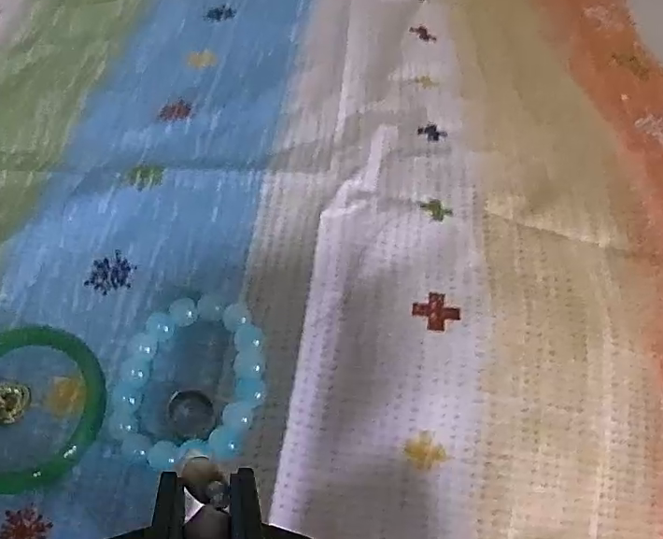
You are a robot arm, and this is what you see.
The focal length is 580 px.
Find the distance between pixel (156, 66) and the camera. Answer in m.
0.334 m
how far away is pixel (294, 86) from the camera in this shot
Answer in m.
0.325 m
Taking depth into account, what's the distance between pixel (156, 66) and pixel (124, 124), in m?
0.058 m
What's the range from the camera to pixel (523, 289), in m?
0.249 m
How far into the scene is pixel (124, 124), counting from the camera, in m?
0.299 m
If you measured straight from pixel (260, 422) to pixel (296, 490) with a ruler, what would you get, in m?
0.029 m
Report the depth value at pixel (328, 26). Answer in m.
0.371 m
